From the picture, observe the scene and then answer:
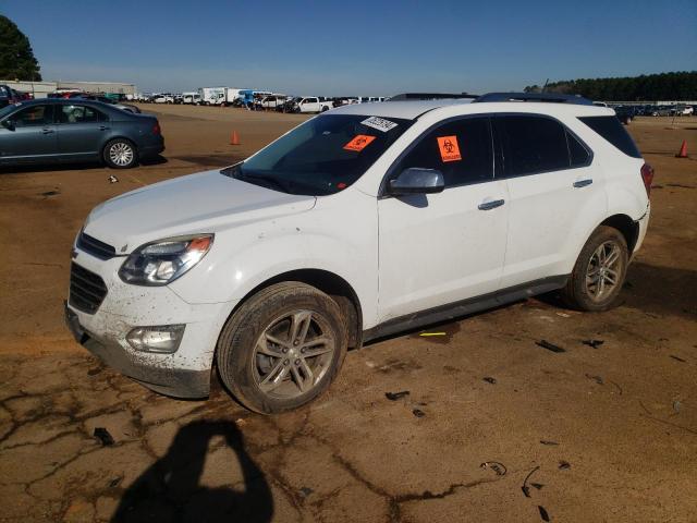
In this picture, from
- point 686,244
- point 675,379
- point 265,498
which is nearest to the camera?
point 265,498

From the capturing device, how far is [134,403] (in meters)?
3.33

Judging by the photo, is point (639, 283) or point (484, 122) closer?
point (484, 122)

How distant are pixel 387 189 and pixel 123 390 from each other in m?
2.11

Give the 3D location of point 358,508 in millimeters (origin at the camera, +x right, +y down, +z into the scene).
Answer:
(48, 1141, 2523)

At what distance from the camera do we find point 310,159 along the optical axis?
13.2 feet

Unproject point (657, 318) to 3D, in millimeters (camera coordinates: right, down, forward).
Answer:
(2757, 511, 4871)

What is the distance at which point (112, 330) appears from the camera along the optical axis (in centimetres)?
290

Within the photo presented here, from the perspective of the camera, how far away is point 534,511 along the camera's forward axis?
252 centimetres

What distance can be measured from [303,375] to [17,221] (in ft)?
20.5

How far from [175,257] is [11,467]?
1.32 metres

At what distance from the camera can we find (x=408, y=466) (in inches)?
111

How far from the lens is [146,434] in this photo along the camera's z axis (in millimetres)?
3031

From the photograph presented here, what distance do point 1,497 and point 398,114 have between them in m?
3.20

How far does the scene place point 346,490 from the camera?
8.64 ft

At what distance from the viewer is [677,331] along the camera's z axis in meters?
4.59

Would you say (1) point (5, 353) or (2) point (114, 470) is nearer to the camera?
(2) point (114, 470)

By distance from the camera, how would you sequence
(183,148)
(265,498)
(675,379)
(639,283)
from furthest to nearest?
(183,148)
(639,283)
(675,379)
(265,498)

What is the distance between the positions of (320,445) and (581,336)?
8.42 ft

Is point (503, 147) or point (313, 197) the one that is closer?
point (313, 197)

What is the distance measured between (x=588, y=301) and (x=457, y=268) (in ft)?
5.61

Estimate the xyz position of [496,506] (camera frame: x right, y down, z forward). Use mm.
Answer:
(690, 1142, 2549)

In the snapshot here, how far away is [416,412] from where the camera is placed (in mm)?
3305
